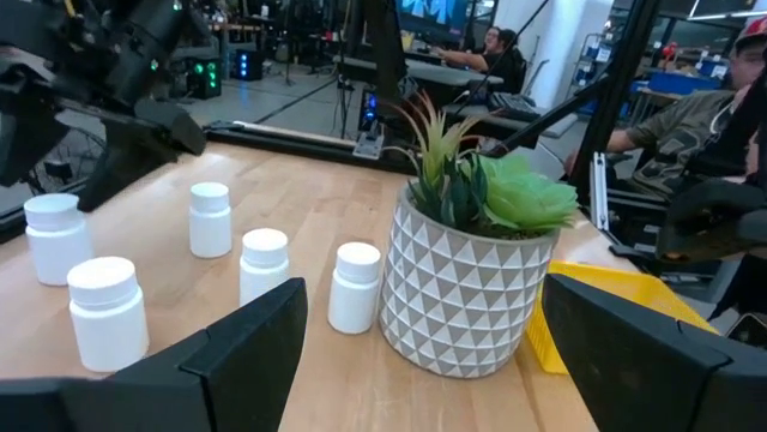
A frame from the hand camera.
**Question:** If this photo were flipped top to bottom, which half would the bottles located at (x=265, y=264) appear in, left or right? Answer in JSON.
**Answer:** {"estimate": "left"}

**Question:** To set a sponge in the same half of the image as the bottles located at (x=265, y=264), should the robot put it in the left or right half? Answer in JSON.
**Answer:** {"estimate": "left"}

